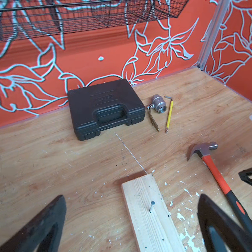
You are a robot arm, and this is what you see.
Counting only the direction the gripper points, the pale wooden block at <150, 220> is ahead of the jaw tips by 11 cm.
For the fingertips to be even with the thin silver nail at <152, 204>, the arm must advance 11 cm.
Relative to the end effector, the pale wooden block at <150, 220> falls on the right.
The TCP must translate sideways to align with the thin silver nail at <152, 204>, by 4 cm right.
